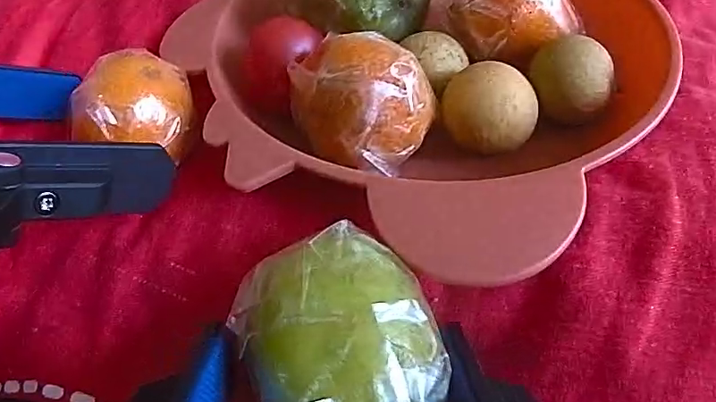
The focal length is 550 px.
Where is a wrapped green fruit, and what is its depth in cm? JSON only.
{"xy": [343, 358], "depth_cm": 9.4}
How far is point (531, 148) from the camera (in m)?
0.138
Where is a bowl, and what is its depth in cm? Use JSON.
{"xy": [634, 14], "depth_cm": 14.5}
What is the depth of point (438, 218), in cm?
11.3
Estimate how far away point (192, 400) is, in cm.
8.9
